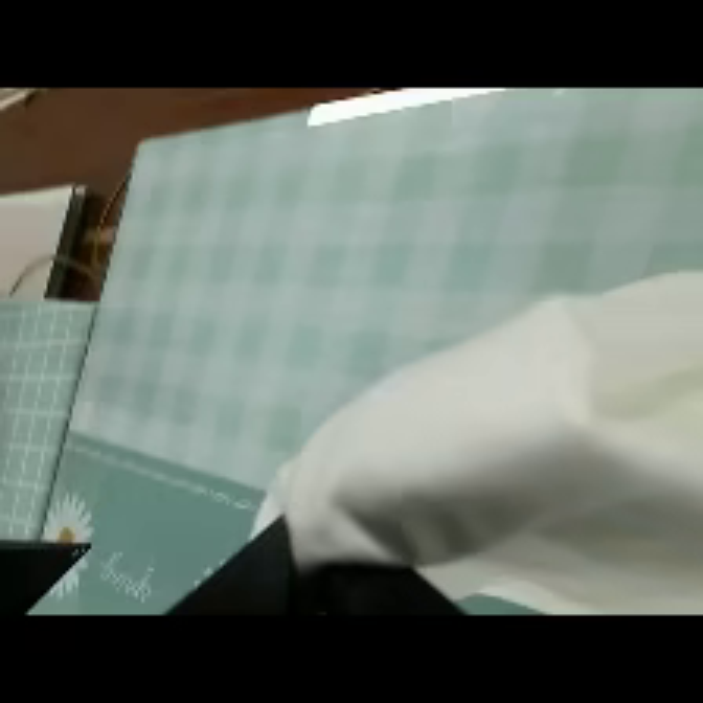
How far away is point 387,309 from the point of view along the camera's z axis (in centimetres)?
60.0

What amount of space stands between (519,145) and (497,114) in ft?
0.12

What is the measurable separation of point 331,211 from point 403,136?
0.304ft

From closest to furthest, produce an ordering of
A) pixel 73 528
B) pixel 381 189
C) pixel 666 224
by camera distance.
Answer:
pixel 666 224, pixel 381 189, pixel 73 528

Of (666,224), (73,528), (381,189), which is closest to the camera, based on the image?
(666,224)

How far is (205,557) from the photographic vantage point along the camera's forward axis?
72.0 centimetres

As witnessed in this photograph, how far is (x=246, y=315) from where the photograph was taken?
729 mm

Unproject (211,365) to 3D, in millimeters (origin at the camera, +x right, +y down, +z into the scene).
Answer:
(-98, -26, 755)

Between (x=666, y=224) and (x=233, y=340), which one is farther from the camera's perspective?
(x=233, y=340)

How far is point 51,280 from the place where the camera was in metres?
1.01

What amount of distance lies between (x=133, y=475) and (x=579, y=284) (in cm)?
53.0

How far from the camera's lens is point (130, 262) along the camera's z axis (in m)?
0.89

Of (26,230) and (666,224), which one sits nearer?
(666,224)

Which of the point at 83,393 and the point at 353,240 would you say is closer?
the point at 353,240

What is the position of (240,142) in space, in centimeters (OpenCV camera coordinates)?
(-7.1, -27.0, 78.2)

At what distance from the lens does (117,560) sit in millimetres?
815

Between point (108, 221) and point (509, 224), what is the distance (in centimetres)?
61.2

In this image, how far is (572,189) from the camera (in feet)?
1.68

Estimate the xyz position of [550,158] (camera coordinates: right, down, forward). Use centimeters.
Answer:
(18.1, -17.1, 53.0)

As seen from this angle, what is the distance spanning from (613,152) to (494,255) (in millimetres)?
104

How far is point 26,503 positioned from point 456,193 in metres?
0.70

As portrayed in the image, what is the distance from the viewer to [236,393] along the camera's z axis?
72.2cm

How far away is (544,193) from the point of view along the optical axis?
0.53 m
